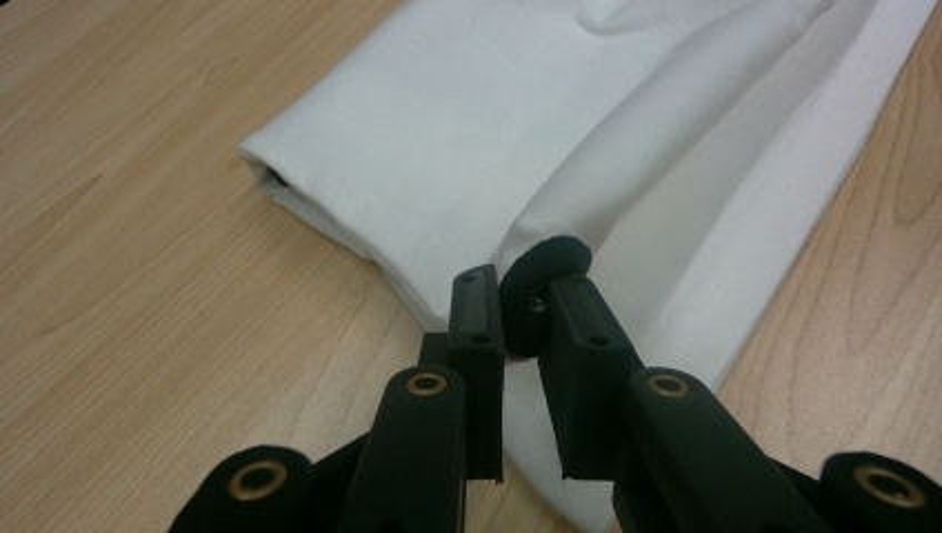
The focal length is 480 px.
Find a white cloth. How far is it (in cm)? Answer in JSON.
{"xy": [645, 127], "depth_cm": 14.4}
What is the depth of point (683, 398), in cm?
6.6
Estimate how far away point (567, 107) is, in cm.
17.8
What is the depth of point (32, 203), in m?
0.210
